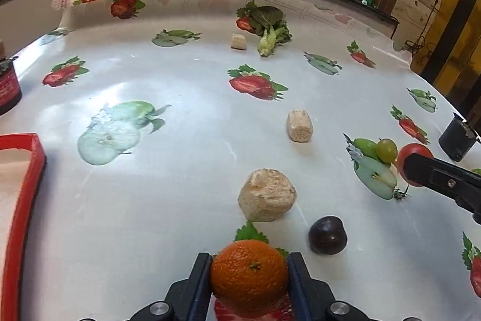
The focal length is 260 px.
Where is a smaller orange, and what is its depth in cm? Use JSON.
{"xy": [248, 273], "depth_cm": 10.0}
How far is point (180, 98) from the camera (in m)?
0.25
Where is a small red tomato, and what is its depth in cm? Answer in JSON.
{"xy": [414, 147], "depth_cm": 15.8}
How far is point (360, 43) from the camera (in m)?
0.51
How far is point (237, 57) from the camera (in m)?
0.35
